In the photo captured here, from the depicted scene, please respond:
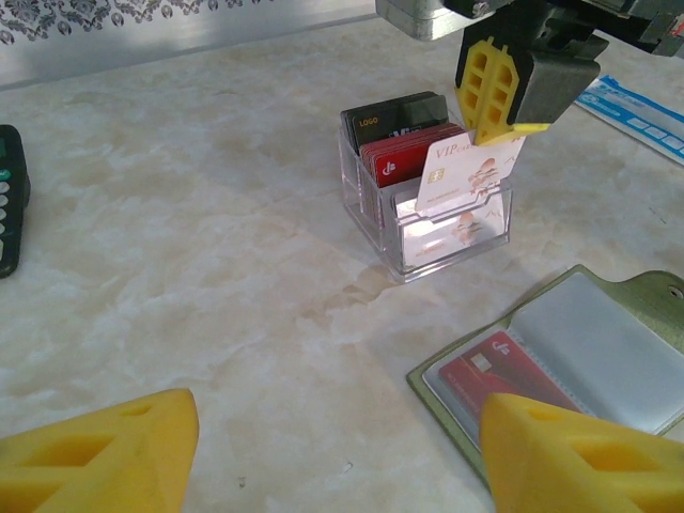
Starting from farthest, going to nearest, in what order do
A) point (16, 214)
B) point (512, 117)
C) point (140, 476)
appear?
1. point (16, 214)
2. point (512, 117)
3. point (140, 476)

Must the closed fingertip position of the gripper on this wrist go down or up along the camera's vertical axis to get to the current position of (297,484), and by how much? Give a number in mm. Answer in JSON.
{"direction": "down", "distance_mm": 86}

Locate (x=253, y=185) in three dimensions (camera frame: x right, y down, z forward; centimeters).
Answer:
(-7.3, -6.7, 37.8)

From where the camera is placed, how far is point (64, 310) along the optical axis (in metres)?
0.289

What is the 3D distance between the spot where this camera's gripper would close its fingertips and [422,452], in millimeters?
167

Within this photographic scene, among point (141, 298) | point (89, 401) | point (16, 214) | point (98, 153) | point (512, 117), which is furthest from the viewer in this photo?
point (98, 153)

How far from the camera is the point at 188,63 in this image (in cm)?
52.4

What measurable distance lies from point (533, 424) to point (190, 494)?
206 millimetres

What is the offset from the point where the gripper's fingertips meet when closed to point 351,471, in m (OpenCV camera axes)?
(0.008, 0.081, 0.134)

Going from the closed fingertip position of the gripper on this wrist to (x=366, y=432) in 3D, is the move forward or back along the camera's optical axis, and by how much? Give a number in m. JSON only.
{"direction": "forward", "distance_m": 0.148}

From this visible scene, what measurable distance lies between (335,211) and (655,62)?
52.9 centimetres

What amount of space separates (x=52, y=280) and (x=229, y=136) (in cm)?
21.0

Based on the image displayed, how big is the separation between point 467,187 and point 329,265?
115mm

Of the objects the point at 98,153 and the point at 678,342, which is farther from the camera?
the point at 98,153

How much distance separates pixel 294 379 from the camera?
26.1 cm

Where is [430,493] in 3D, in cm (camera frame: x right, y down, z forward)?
(5.1, 12.4, 22.2)

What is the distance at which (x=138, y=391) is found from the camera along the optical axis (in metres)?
0.254

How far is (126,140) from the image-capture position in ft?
1.368

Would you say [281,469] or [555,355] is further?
[555,355]

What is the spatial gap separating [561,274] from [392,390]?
15.0 centimetres

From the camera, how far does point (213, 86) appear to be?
0.490 m

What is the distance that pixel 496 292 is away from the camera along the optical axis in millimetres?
309

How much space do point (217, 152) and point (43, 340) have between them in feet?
0.726

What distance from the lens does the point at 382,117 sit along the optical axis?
12.74 inches

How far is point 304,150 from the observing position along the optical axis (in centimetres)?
41.4

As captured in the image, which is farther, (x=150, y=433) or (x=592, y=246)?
(x=592, y=246)

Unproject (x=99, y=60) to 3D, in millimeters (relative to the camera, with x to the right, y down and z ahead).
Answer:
(-295, -251, 521)
